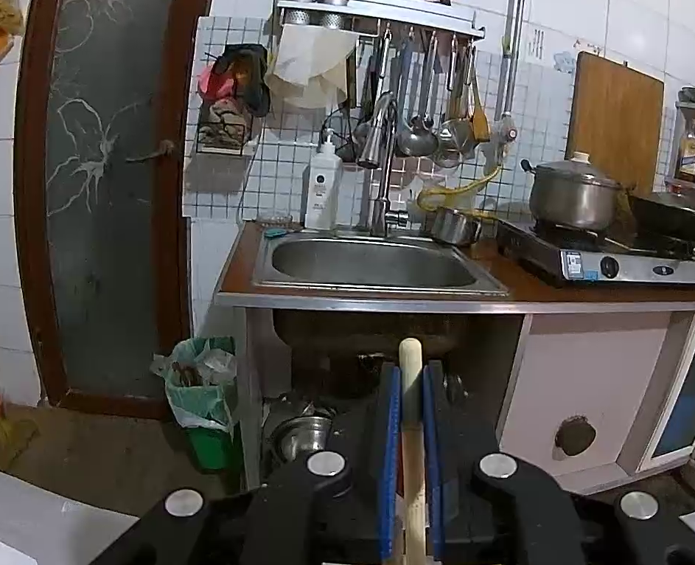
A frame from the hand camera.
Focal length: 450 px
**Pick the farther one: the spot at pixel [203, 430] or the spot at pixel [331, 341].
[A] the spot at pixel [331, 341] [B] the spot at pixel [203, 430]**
[B] the spot at pixel [203, 430]

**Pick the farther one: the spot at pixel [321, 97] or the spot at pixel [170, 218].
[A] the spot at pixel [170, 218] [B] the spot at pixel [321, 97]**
[A] the spot at pixel [170, 218]

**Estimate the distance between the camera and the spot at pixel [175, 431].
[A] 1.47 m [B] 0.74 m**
[A] 1.47 m

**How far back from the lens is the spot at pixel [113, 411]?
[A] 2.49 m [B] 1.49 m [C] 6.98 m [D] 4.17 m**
[B] 1.49 m

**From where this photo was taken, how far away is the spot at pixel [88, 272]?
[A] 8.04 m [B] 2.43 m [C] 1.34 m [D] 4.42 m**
[C] 1.34 m

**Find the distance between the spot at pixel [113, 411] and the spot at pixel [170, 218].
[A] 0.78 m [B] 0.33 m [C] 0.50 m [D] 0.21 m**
[A] 0.78 m

